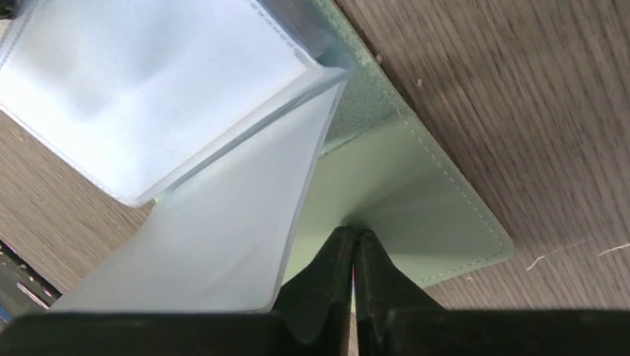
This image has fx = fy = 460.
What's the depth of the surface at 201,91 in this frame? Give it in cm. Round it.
That's 12 cm.

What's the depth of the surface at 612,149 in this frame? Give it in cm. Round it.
That's 11 cm.

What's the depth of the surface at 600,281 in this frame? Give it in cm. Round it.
That's 13 cm.

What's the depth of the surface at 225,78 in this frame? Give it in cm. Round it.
That's 12 cm.

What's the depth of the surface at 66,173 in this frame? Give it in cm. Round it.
That's 19 cm.

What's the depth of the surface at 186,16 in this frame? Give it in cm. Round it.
That's 11 cm.

